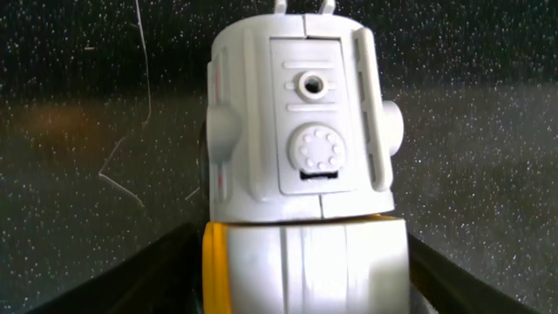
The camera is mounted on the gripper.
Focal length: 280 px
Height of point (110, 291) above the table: 6 cm
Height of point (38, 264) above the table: 0 cm
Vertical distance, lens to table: 13 cm
